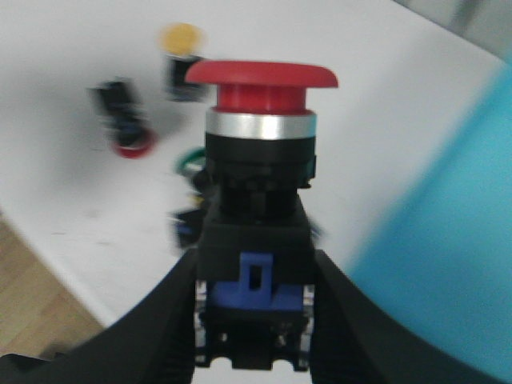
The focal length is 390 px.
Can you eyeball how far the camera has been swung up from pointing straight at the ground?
26°

